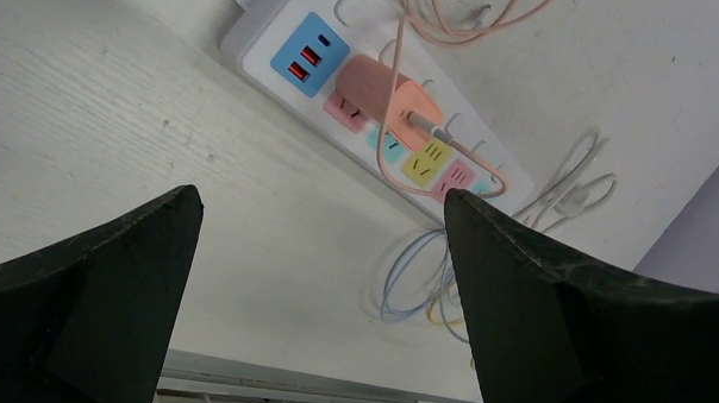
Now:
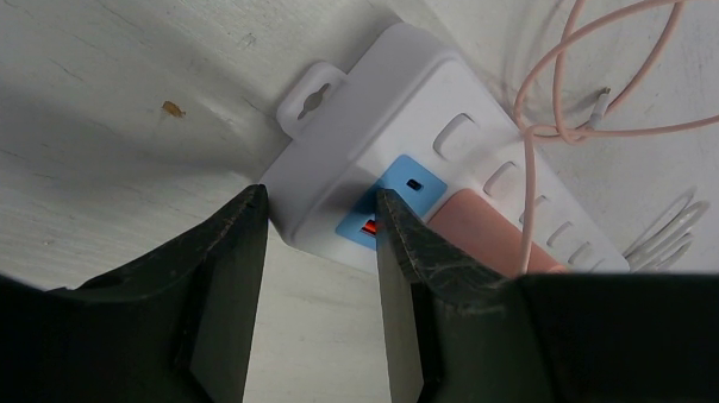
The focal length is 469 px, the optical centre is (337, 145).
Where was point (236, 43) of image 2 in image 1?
out of view
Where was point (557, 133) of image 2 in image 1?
[459, 37]
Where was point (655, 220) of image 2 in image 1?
[572, 150]
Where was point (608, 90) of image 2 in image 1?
[490, 6]
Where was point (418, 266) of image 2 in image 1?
on the gripper
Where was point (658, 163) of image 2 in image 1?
[560, 88]
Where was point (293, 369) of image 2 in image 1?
[268, 223]
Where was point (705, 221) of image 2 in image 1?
[624, 164]
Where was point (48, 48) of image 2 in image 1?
out of view
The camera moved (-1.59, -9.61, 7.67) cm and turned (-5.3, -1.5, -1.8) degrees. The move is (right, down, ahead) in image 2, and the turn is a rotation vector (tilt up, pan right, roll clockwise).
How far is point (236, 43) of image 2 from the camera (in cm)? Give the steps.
Match in image 1: out of view, so can't triangulate
Estimated depth ≈ 13.1 cm
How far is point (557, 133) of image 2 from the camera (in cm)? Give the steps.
Match in image 1: (459, 37)
Lens distortion: small
Corrected for the turn = (459, 37) rotated by (5.3, 1.5, 1.8) degrees = (480, -7)
Parallax in y = -7 − 133 = -140 px
Pixels from centre = -7 − 145 = -152 px
Depth = (focal length × move down − pixels from centre × move ahead) / parallax = (469 × (-9.61) − (-152) × 7.67) / (-140) = (-4507.09 − (-1165.84)) / (-140) = -3341.25 / (-140) = 23.9 cm
